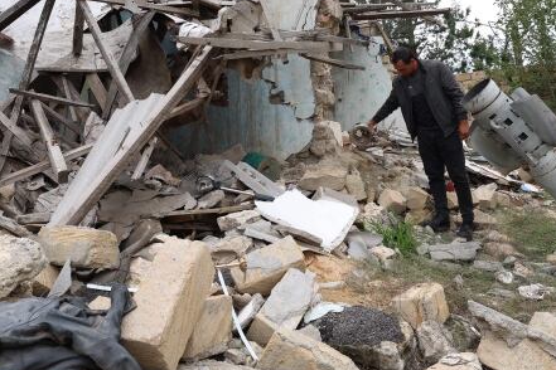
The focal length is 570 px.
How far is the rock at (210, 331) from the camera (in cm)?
269.3
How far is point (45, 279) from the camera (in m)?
2.997
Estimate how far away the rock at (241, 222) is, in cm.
480.5
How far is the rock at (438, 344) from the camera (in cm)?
295.1
